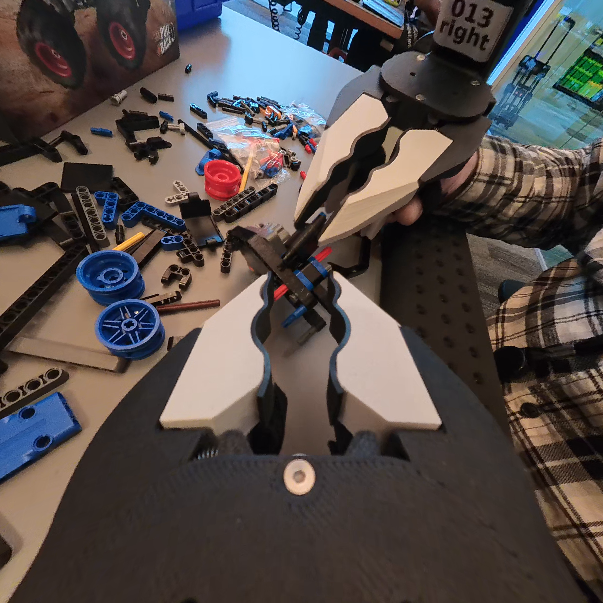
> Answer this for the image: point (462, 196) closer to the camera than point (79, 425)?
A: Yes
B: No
B: No
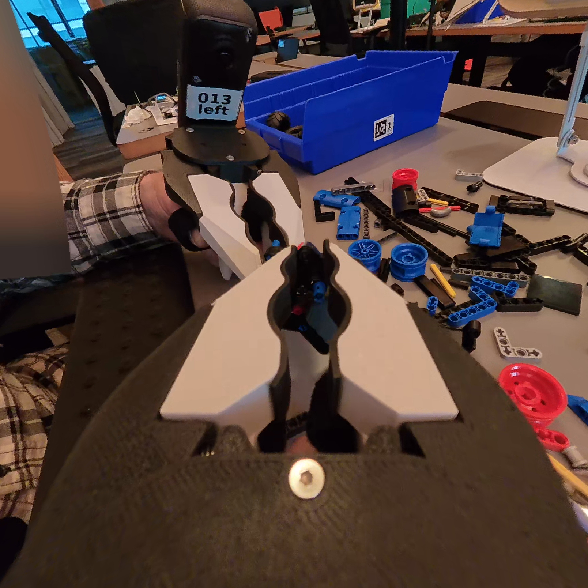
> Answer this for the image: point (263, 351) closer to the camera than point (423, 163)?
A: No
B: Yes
B: Yes
